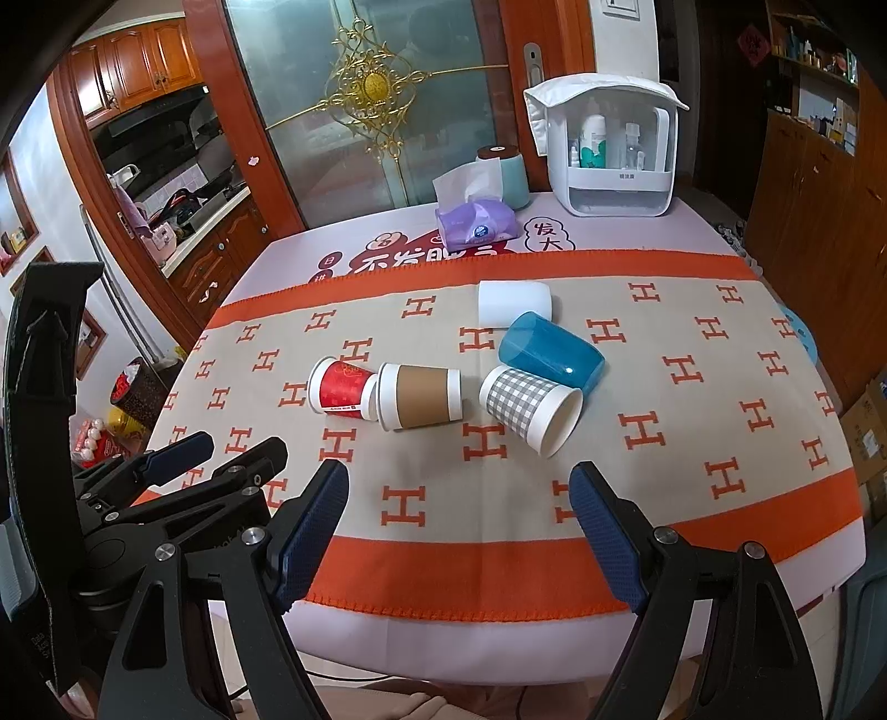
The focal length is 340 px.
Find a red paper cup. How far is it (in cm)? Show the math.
Position in the image: (340, 388)
Endpoints: (340, 415), (348, 363)
Apparent span = sqrt((348 - 340)^2 + (415 - 363)^2) = 53 px
Physical span ≈ 6.1 cm
Depth = focal length * physical span / apparent span = 340 * 6.1 / 53 = 39.1 cm
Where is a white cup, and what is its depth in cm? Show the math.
Position in the image: (503, 301)
Endpoints: (478, 304), (551, 304)
Apparent span = 551 - 478 = 73 px
Physical span ≈ 9.4 cm
Depth = focal length * physical span / apparent span = 340 * 9.4 / 73 = 43.8 cm
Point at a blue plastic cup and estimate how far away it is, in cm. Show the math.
Position in the image: (534, 346)
Endpoints: (506, 332), (600, 374)
Apparent span = sqrt((600 - 506)^2 + (374 - 332)^2) = 103 px
Physical span ≈ 11.3 cm
Depth = focal length * physical span / apparent span = 340 * 11.3 / 103 = 37.3 cm
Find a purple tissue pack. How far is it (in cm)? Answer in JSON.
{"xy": [482, 221], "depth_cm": 56.9}
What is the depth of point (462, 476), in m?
0.345
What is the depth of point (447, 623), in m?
0.254
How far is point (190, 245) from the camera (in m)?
1.169
